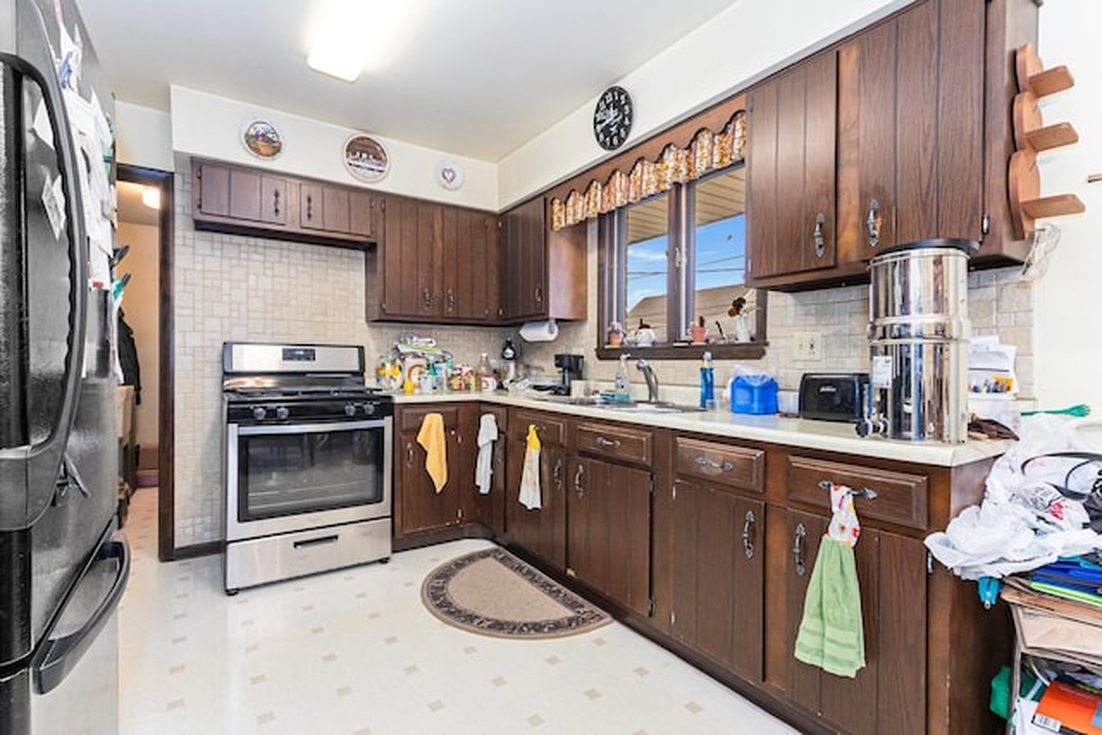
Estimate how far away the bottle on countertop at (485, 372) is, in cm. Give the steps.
Edge pixels: (481, 353), (487, 391)
Real span ≈ 29.8 cm
Span in pixels = sqrt((487 - 481)^2 + (391 - 353)^2) = 38 px
Focal length ≈ 550 px
Depth = focal length * real span / span in pixels = 550 * 29.8 / 38 = 431.3 cm
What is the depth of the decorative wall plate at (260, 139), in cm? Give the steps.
Edge pixels: (242, 139), (282, 139)
Real span ≈ 23.1 cm
Span in pixels = 282 - 242 = 40 px
Depth = focal length * real span / span in pixels = 550 * 23.1 / 40 = 317.6 cm
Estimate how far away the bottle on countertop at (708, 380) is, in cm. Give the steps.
Edge pixels: (707, 350), (708, 409)
Real span ≈ 27.8 cm
Span in pixels = sqrt((708 - 707)^2 + (409 - 350)^2) = 59 px
Depth = focal length * real span / span in pixels = 550 * 27.8 / 59 = 259.2 cm
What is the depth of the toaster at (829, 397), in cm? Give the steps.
Edge pixels: (797, 397), (865, 397)
Real span ≈ 24.9 cm
Span in pixels = 865 - 797 = 68 px
Depth = focal length * real span / span in pixels = 550 * 24.9 / 68 = 201.4 cm
